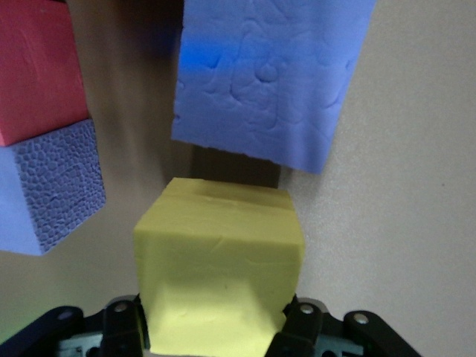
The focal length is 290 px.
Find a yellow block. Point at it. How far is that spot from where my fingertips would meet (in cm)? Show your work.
Where the fingertips would meet: pixel (222, 290), depth ~ 16.4 cm
Yellow block: pixel (219, 245), depth ~ 10.5 cm
Forward = object depth - fingertip depth = 10.5 - 16.4 = -5.9 cm
Right of the fingertips ~ 0.3 cm
Down from the fingertips ~ -3.9 cm
Distance = sqrt(forward**2 + right**2 + down**2) = sqrt((-5.9)**2 + 0.3**2 + (-3.9)**2) = 7.1 cm
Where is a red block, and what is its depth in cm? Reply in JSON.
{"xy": [42, 92], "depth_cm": 13.7}
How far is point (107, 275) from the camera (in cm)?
22.6
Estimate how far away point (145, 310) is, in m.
0.118
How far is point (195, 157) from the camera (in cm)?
17.5
